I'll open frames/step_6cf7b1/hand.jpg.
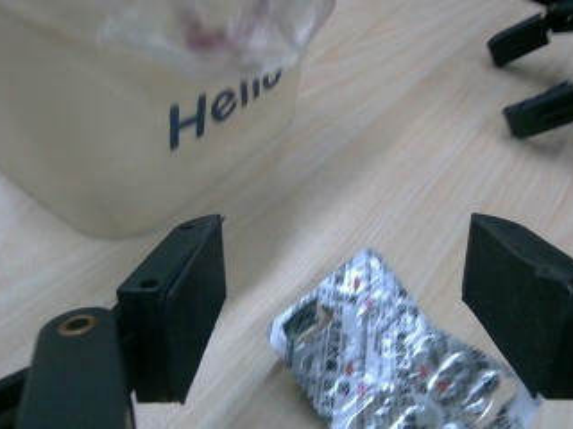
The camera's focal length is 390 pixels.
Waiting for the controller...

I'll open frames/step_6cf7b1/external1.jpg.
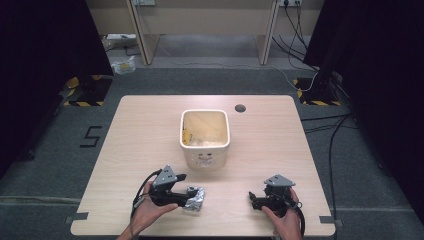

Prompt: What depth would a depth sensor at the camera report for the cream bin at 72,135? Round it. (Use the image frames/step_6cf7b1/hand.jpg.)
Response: Approximately 13 cm

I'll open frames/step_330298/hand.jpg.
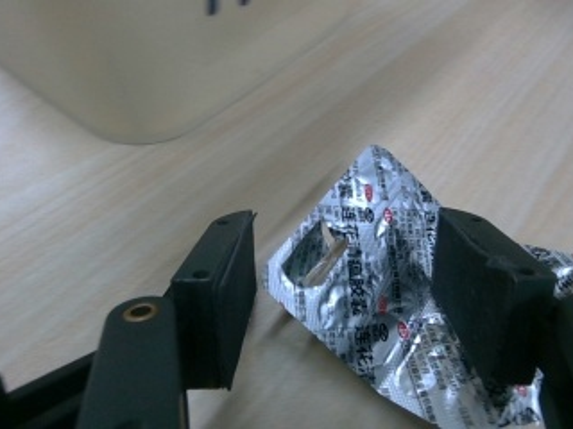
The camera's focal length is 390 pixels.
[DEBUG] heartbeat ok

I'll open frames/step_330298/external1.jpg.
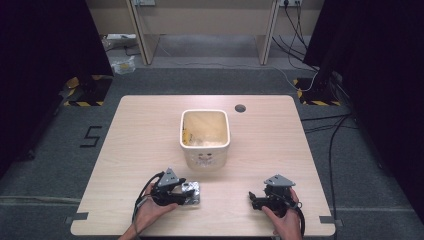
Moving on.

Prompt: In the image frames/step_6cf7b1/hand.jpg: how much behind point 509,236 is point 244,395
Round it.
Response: Approximately 5 cm

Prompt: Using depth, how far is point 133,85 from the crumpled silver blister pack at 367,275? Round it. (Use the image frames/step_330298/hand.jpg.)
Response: Approximately 9 cm

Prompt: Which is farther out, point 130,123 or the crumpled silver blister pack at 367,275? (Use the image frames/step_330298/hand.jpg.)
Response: Point 130,123

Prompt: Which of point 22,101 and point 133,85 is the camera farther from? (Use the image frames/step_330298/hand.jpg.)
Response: Point 22,101

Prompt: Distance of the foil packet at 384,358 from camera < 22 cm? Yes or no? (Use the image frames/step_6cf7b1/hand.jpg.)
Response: Yes

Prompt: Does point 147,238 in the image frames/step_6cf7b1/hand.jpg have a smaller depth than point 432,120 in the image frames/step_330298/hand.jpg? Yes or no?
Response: No

